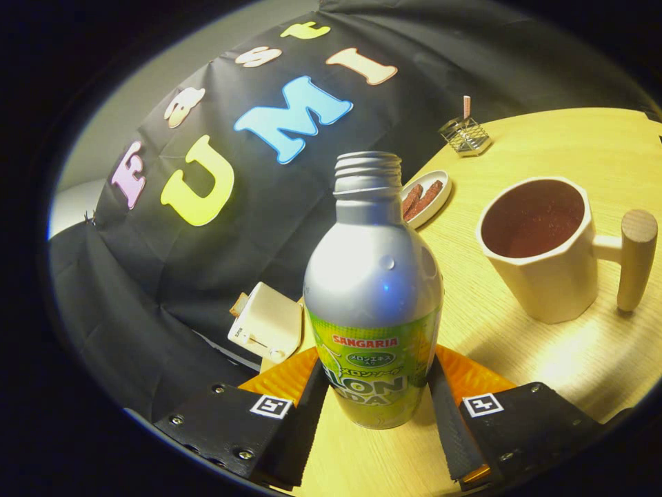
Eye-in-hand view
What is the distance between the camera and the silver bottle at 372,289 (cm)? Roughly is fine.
8
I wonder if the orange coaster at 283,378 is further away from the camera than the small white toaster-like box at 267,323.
No.
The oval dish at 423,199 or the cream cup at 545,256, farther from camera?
oval dish
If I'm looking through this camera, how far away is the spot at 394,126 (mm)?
658
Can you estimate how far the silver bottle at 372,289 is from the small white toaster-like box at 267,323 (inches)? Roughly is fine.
17
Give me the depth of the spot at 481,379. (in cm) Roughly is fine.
7
